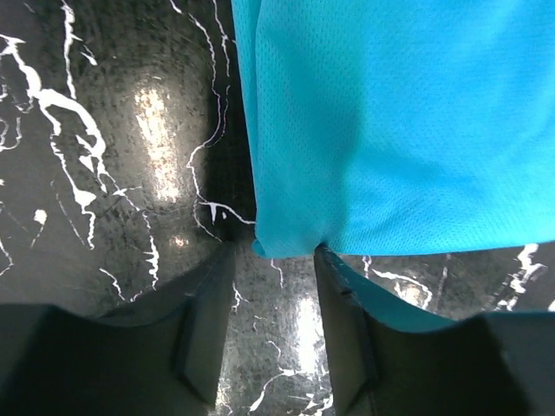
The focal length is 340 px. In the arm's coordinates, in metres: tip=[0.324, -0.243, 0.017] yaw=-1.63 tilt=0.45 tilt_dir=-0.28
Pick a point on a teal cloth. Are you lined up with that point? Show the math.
Teal cloth: pixel (401, 114)
Spot straight below the gripper: (274, 254)
Offset right in the image ≈ 0.043 m
Offset up in the image ≈ 0.062 m
Image right, in the arm's axes = (cos(yaw), sin(yaw)) = (cos(-1.63), sin(-1.63)) = (-0.059, -0.998)
Image up, in the arm's axes = (-sin(yaw), cos(yaw)) = (0.998, -0.059)
Move = offset right × image right + offset up × image up = 0.043 × (-0.059, -0.998) + 0.062 × (0.998, -0.059) = (0.059, -0.047) m
New position = tip + move = (0.324, -0.243) + (0.059, -0.047) = (0.383, -0.290) m
Distance to move = √(0.059² + (-0.047)²) = 0.075 m
Lined up (within 0.02 m)? 0.075 ≥ 0.02, so no
